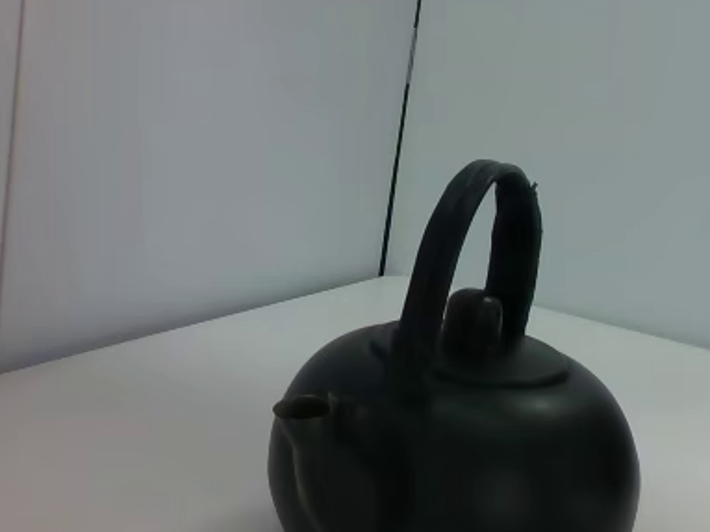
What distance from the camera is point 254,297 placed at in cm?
78.5

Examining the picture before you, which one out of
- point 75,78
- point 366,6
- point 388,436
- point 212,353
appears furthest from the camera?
point 366,6

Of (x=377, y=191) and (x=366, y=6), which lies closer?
(x=366, y=6)

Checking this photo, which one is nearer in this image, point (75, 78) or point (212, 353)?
point (75, 78)

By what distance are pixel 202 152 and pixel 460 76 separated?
264 millimetres

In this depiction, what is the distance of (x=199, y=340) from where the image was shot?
27.30 inches

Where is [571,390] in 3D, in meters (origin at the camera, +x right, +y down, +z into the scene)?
(0.076, 0.043, 0.395)

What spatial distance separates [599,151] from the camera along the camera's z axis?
0.831 meters

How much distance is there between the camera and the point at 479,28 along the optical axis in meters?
0.862

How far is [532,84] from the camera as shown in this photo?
0.847 metres

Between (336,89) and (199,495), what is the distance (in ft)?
1.323

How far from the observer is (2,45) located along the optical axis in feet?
1.785

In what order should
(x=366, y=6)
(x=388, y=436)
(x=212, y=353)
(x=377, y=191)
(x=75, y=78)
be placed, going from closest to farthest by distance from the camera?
(x=388, y=436)
(x=75, y=78)
(x=212, y=353)
(x=366, y=6)
(x=377, y=191)

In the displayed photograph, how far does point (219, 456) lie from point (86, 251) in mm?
171

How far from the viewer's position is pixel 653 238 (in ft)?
2.706

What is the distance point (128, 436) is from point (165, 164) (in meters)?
0.197

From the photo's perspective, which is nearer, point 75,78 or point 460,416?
point 460,416

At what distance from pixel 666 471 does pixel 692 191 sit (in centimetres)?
29.6

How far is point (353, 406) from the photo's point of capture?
0.377 meters

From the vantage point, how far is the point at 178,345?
676 millimetres

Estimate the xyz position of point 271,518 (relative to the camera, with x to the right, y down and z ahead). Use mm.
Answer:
(-34, 102, 462)

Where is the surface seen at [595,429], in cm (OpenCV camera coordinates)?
(8.3, 5.6, 38.9)

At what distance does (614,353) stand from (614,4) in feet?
0.822
